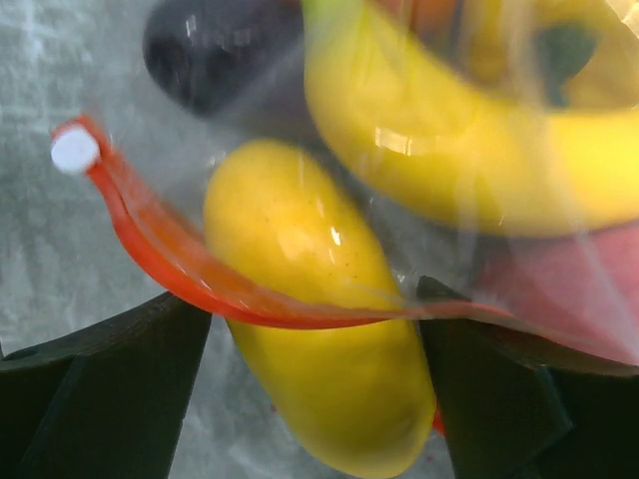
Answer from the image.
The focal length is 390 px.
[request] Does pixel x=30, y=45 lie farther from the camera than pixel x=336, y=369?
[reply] Yep
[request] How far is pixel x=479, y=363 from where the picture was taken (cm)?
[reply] 8.8cm
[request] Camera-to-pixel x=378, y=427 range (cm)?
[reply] 11.5cm
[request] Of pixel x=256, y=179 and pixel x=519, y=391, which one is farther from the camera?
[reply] Pixel x=256, y=179
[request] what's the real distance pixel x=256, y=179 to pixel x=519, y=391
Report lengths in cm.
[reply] 8.2cm
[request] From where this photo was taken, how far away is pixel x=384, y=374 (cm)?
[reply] 11.0cm
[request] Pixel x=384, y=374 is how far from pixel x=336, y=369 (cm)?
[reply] 1.4cm
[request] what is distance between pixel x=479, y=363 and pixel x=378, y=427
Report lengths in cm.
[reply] 4.3cm
